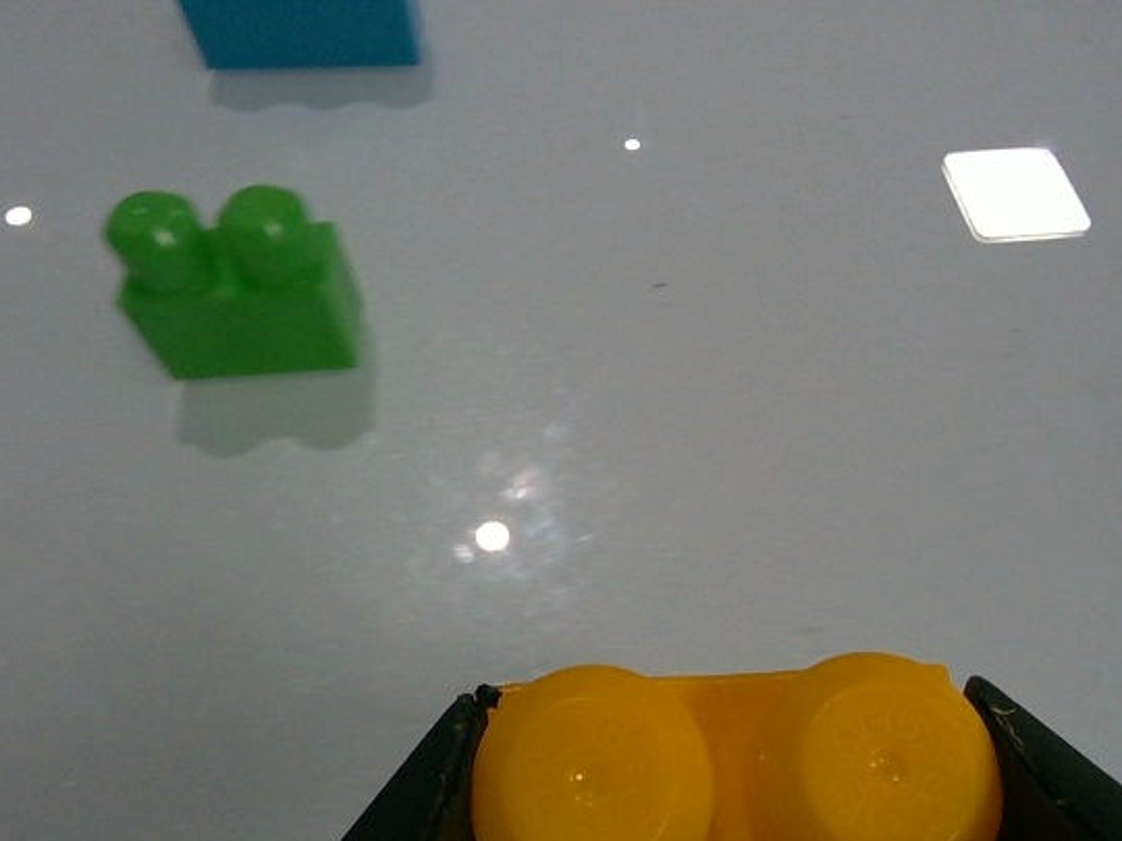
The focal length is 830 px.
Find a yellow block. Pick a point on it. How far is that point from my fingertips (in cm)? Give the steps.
Where the fingertips would meet: at (698, 685), depth ≈ 10.2 cm
Yellow block: at (825, 794), depth ≈ 8.6 cm
Ahead = object depth - fingertip depth = 8.6 - 10.2 = -1.6 cm
Right of the fingertips ≈ 1.2 cm
Down from the fingertips ≈ 0.8 cm
Distance = √(ahead² + right² + down²) = √((-1.6)² + 1.2² + 0.8²) = 2.2 cm
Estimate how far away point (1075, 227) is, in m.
0.336
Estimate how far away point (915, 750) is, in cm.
8.8
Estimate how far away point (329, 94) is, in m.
0.365
